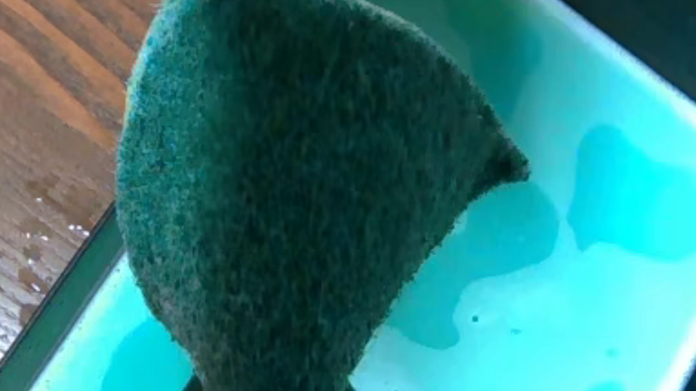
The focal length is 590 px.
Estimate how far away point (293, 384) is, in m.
0.069
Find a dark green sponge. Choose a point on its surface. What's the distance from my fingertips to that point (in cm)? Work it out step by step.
Where the fingertips would meet: pixel (262, 379), depth ≈ 9.5 cm
Dark green sponge: pixel (313, 148), depth ≈ 7.2 cm
Forward = object depth - fingertip depth = 7.2 - 9.5 = -2.3 cm
Right of the fingertips ≈ 0.6 cm
Down from the fingertips ≈ -3.6 cm
Total distance = sqrt(forward^2 + right^2 + down^2) = sqrt((-2.3)^2 + 0.6^2 + (-3.6)^2) = 4.3 cm
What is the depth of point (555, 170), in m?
0.190
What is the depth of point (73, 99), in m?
0.174
